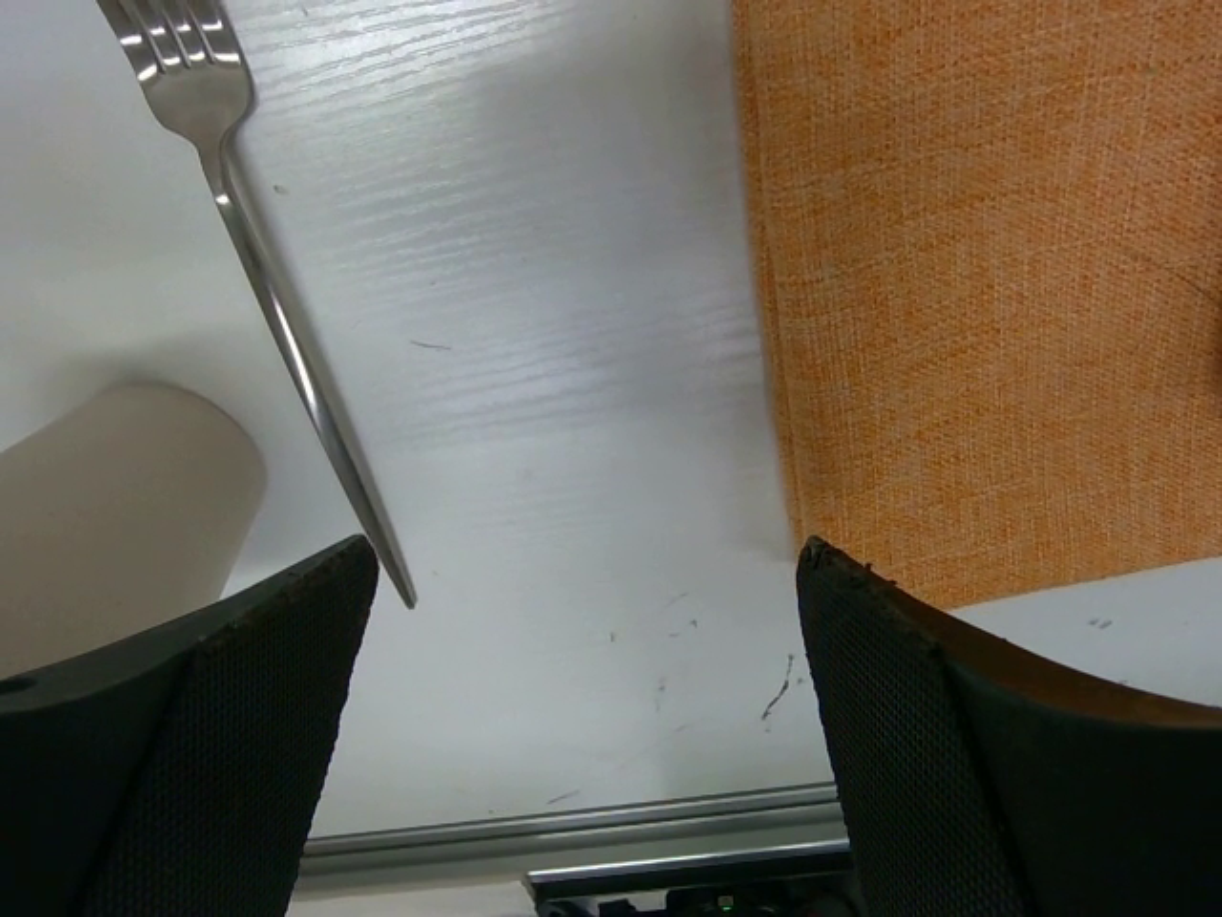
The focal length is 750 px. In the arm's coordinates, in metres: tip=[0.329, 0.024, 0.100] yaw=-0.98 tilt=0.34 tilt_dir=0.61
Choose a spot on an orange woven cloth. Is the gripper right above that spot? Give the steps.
Orange woven cloth: at (986, 180)
Going straight down, the gripper lands at: (594, 366)
Offset right in the image ≈ 0.097 m
Offset up in the image ≈ 0.058 m
Image right, in the arm's axes = (cos(yaw), sin(yaw)) = (cos(-0.98), sin(-0.98)) = (0.557, -0.830)
Image up, in the arm's axes = (-sin(yaw), cos(yaw)) = (0.830, 0.557)
Move = offset right · image right + offset up · image up = 0.097 · (0.557, -0.830) + 0.058 · (0.830, 0.557) = (0.102, -0.048) m
New position = tip + move = (0.329, 0.024) + (0.102, -0.048) = (0.431, -0.024) m
Length of the move = √(0.102² + (-0.048)²) = 0.113 m
Lined up (within 0.02 m)? 0.113 ≥ 0.02, so no
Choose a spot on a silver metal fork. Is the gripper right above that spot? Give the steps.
Silver metal fork: at (180, 42)
Going straight down, the gripper lands at: (594, 366)
Offset right in the image ≈ -0.099 m
Offset up in the image ≈ 0.086 m
Image right, in the arm's axes = (cos(yaw), sin(yaw)) = (cos(-0.98), sin(-0.98)) = (0.557, -0.830)
Image up, in the arm's axes = (-sin(yaw), cos(yaw)) = (0.830, 0.557)
Move = offset right · image right + offset up · image up = -0.099 · (0.557, -0.830) + 0.086 · (0.830, 0.557) = (0.016, 0.130) m
New position = tip + move = (0.329, 0.024) + (0.016, 0.130) = (0.345, 0.154) m
Length of the move = √(0.016² + 0.130²) = 0.131 m
Lined up (within 0.02 m)? 0.131 ≥ 0.02, so no
